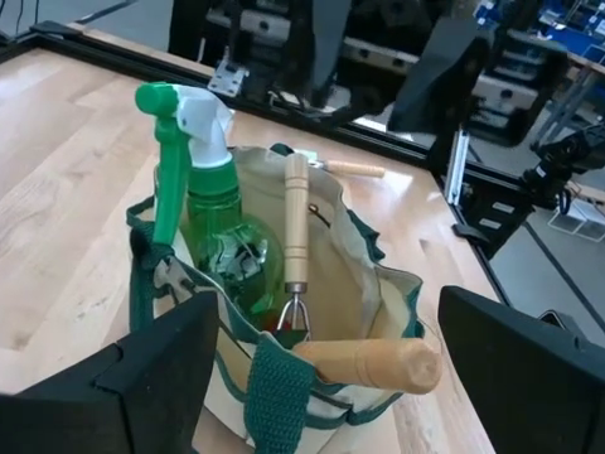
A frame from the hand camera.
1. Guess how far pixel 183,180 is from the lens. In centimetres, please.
19.7 cm
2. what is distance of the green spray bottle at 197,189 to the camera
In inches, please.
8.5 in
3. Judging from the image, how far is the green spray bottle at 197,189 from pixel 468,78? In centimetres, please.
15.0 cm
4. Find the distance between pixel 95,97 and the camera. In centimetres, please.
58.0 cm
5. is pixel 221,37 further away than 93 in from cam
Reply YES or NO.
NO
